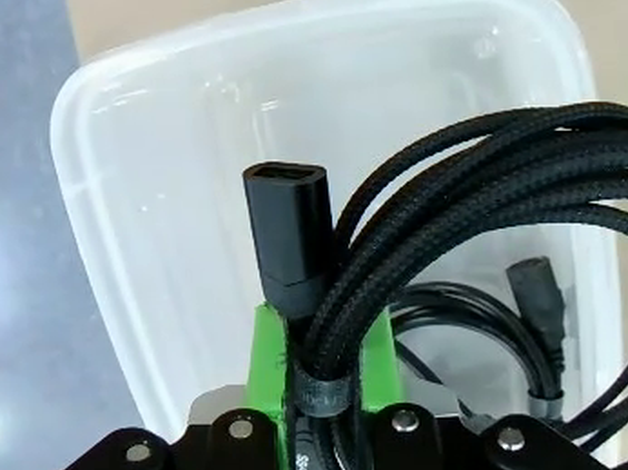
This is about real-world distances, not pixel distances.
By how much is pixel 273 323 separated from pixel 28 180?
1609 millimetres

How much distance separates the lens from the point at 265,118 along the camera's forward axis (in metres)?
0.341

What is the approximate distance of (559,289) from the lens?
1.067ft

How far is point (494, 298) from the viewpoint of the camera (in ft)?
1.114

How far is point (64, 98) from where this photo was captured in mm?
243

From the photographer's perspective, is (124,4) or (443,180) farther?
(124,4)

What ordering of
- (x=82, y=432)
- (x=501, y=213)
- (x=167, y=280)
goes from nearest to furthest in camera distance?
1. (x=501, y=213)
2. (x=167, y=280)
3. (x=82, y=432)

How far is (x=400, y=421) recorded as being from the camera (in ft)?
0.360

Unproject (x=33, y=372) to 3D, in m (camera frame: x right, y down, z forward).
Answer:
(-0.860, 0.436, 1.881)

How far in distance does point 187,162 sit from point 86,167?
0.075 metres

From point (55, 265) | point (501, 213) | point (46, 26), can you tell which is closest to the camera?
point (501, 213)

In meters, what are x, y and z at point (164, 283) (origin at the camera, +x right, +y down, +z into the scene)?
(-0.072, 0.024, 0.313)

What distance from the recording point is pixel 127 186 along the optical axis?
0.287m

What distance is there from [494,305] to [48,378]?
183.3cm

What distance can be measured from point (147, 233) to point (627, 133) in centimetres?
22.7

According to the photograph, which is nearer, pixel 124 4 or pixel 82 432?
pixel 124 4

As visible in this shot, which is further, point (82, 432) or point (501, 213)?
point (82, 432)

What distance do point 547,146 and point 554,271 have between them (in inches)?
8.36

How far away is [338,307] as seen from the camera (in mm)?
135

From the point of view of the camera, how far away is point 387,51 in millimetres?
310

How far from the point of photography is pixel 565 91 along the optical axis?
0.666ft

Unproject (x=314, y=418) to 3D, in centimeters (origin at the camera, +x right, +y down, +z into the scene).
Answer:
(0.0, 4.1, 14.4)

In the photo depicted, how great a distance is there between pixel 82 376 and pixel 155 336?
166.0cm
